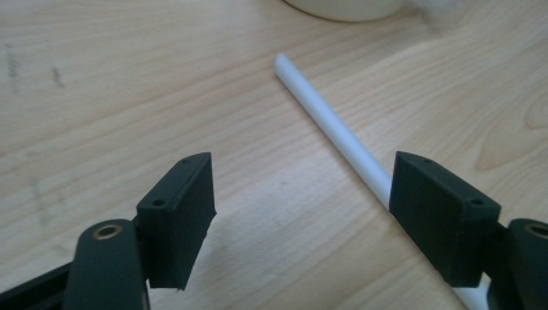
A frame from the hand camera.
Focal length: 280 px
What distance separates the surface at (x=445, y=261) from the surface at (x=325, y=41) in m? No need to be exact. It's about 0.17m.
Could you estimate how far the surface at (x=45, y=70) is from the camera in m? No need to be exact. The surface at (x=45, y=70) sits about 0.17m away.
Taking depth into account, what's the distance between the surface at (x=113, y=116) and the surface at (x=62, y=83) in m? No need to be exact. Estimated: 0.04m.
